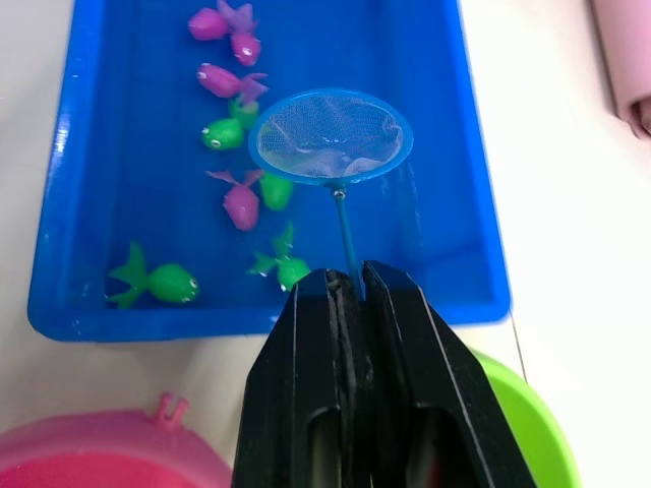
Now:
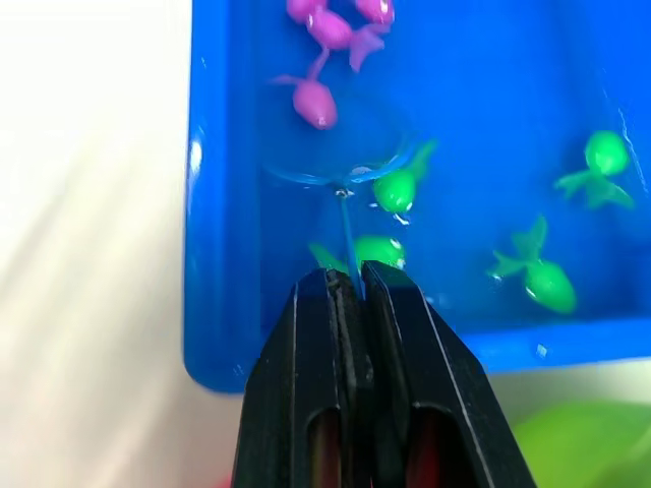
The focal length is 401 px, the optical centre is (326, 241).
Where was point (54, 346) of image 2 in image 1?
out of view
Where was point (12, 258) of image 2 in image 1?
out of view
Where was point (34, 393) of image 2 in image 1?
out of view
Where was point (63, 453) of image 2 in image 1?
out of view
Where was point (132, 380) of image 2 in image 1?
out of view
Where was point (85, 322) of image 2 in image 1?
out of view
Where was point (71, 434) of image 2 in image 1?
out of view
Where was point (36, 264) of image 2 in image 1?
out of view
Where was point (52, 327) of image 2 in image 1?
out of view
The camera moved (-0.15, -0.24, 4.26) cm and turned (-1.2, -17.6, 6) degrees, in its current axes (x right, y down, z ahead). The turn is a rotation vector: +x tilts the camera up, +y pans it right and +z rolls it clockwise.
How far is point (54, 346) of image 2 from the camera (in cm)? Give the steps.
Match in image 1: out of view, so can't triangulate
Depth ~ 17.0 cm
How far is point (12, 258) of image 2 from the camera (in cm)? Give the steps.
Match in image 1: out of view, so can't triangulate
Depth ~ 17.8 cm
